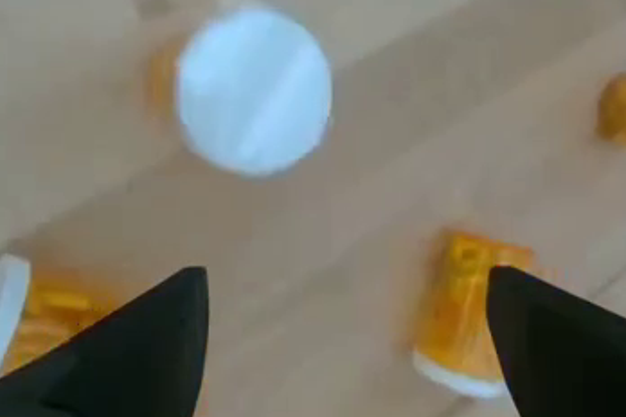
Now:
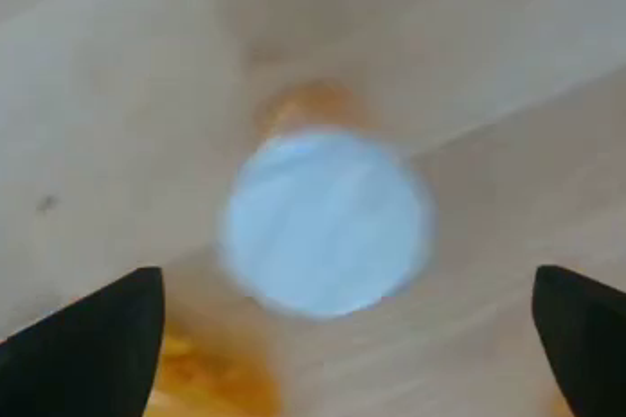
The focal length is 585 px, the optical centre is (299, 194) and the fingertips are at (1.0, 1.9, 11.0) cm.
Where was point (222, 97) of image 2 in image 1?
[114, 46]
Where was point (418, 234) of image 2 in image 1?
[327, 99]
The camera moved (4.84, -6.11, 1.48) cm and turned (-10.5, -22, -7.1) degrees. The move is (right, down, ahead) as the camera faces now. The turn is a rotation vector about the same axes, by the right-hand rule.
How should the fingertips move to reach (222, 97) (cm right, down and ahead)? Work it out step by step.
In image 1: (114, 46)
Lens distortion: small
Without the rotation = (114, 46) rotated by (10.5, 22, 7.1) degrees = (367, -76)
Disparity in y = -76 − 97 = -173 px
Pixels from centre = -76 − 194 = -270 px
Depth = (focal length × move down − pixels from centre × move ahead) / disparity = (585 × (-6.11) − (-270) × 1.48) / (-173) = (-3574.35 − (-399.6)) / (-173) = -3174.75 / (-173) = 18.4 cm
Right of the camera = (x − centre x) × depth / focal length = (222 − 299) × 18.4 / 585 = -2.4 cm
Down from the camera = (y − centre y) × depth / focal length = (97 − 194) × 18.4 / 585 = -3.1 cm
Offset = (right, down, depth) − fingertips = (-2.4, -3.1, 18.4) − (1.0, 1.9, 11.0) = (-3.4, -5.0, 7.4) cm
Between the fingers? no
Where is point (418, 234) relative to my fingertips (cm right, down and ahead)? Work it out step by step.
In image 1: (327, 99)
Lens distortion: small
Without the rotation = (327, 99) rotated by (10.5, 22, 7.1) degrees = (598, -13)
Disparity in y = -13 − 234 = -247 px
Pixels from centre = -13 − 194 = -207 px
Depth = (focal length × move down − pixels from centre × move ahead) / disparity = (585 × (-6.11) − (-207) × 1.48) / (-247) = (-3574.35 − (-306.36)) / (-247) = -3267.99 / (-247) = 13.2 cm
Right of the camera = (x − centre x) × depth / focal length = (418 − 299) × 13.2 / 585 = 2.7 cm
Down from the camera = (y − centre y) × depth / focal length = (234 − 194) × 13.2 / 585 = 0.9 cm
Offset = (right, down, depth) − fingertips = (2.7, 0.9, 13.2) − (1.0, 1.9, 11.0) = (1.7, -1.0, 2.2) cm
Between the fingers? no
